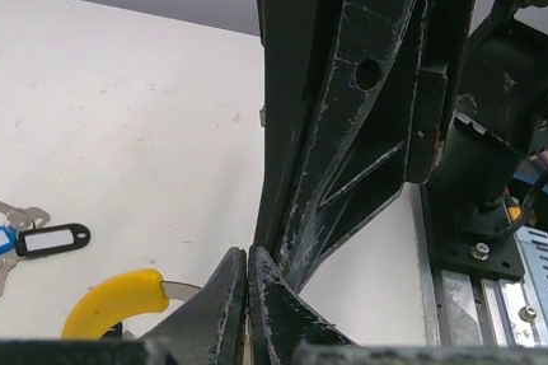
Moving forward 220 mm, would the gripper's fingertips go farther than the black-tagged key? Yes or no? yes
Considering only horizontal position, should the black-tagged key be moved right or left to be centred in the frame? right
